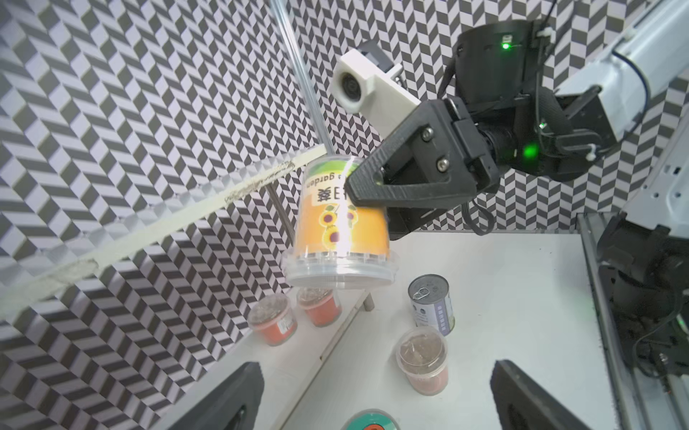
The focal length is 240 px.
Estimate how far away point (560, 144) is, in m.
0.203
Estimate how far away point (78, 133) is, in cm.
41.2
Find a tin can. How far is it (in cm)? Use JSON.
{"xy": [432, 304], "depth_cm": 40.1}
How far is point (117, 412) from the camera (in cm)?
44.9
